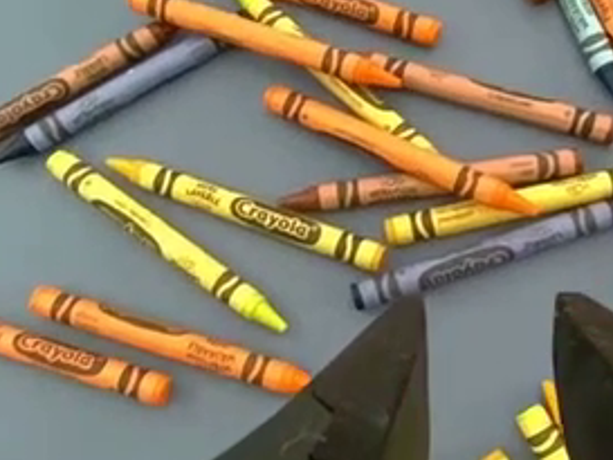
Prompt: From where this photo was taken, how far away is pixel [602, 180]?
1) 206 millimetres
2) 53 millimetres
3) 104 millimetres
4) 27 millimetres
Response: 1

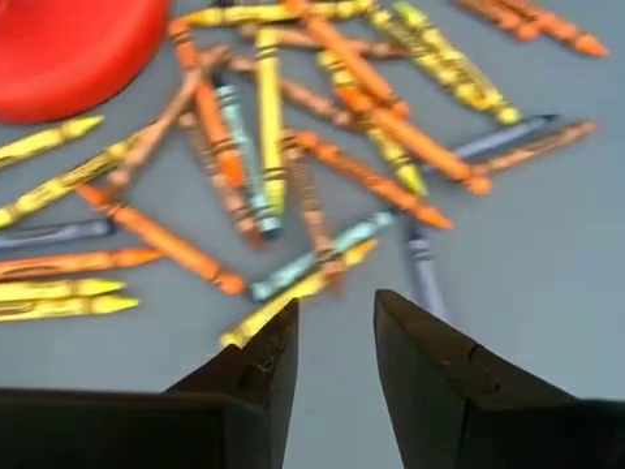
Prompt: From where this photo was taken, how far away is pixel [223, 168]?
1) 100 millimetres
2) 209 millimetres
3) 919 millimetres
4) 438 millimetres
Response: 2

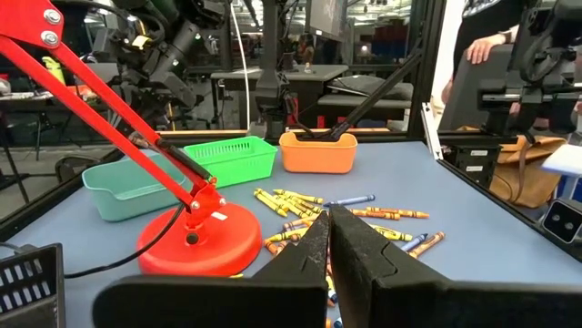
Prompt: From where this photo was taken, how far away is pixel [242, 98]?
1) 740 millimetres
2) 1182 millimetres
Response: 2

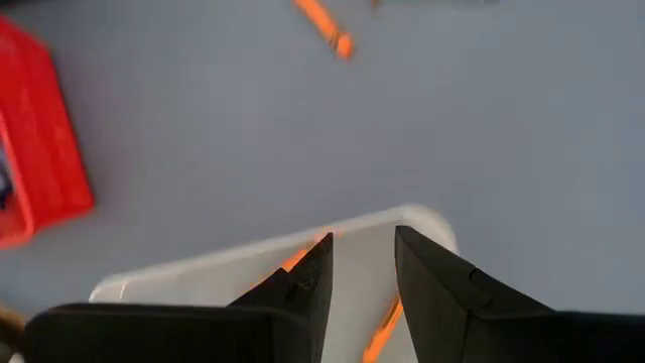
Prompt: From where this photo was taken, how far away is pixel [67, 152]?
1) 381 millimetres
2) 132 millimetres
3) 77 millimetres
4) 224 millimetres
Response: 4

